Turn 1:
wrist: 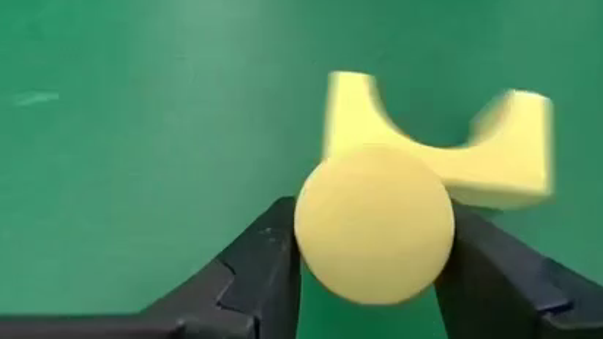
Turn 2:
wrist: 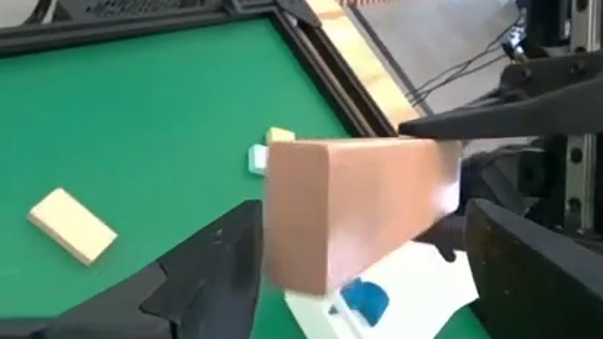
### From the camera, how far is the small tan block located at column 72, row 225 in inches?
Roughly 14.8 inches from the viewpoint.

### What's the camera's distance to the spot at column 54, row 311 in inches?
That's 14.1 inches.

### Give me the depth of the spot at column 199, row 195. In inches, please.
18.5 inches or so.

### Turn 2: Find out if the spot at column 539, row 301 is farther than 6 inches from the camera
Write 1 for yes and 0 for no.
0

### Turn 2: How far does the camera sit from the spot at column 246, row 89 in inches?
The camera is 22.5 inches from the spot at column 246, row 89.

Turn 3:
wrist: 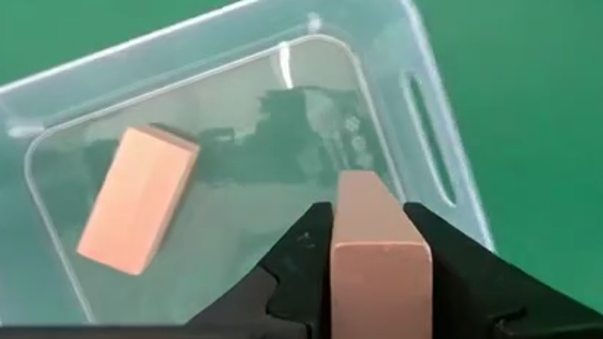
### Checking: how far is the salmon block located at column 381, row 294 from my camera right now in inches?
Its depth is about 2.8 inches.

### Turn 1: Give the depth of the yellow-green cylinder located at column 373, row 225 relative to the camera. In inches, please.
Estimated at 3.3 inches.

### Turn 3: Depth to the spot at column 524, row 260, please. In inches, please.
Close to 10.3 inches.

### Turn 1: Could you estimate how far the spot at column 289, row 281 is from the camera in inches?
Estimated at 3.3 inches.

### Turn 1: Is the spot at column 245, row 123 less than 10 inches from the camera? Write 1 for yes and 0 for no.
1

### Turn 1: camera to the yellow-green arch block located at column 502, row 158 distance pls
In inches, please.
It's roughly 4.8 inches from the lens.

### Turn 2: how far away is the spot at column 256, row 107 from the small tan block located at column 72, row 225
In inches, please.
About 10.2 inches apart.

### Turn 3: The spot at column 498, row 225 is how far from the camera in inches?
10.1 inches.

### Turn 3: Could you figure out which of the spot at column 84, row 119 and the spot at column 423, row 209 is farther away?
The farther one is the spot at column 84, row 119.

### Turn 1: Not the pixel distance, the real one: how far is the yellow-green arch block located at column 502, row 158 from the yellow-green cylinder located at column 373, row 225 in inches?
roughly 2.2 inches

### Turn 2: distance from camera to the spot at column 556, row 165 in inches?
About 7.9 inches.

